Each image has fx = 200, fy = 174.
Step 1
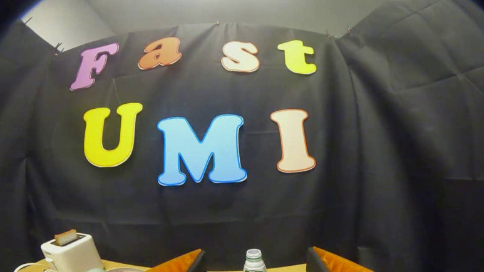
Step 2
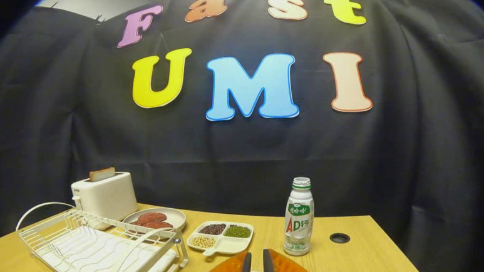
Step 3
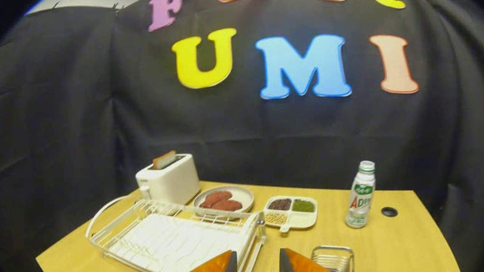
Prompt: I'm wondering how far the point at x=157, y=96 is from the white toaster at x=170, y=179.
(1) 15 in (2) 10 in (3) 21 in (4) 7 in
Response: 3

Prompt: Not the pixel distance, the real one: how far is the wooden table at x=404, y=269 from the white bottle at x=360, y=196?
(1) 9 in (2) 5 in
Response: 1

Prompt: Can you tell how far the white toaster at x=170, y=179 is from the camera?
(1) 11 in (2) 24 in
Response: 2

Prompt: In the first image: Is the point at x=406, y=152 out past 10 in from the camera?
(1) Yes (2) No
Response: 1

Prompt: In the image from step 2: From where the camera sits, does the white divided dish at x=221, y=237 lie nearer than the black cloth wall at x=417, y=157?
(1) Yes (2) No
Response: 1

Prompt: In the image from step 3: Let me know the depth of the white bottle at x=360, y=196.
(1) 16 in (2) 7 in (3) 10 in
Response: 1

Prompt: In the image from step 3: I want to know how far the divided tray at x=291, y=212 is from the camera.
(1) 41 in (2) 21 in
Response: 2

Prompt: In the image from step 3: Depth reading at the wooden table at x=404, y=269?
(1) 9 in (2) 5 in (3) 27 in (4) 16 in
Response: 1

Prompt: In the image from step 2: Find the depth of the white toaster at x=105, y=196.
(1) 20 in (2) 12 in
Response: 1

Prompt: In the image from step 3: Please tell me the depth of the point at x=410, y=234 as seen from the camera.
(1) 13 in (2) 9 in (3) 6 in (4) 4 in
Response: 1

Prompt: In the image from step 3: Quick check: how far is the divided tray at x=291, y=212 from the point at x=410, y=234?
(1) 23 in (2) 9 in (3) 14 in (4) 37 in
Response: 3

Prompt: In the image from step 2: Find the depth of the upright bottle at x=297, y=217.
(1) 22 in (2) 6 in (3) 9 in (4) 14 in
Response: 4

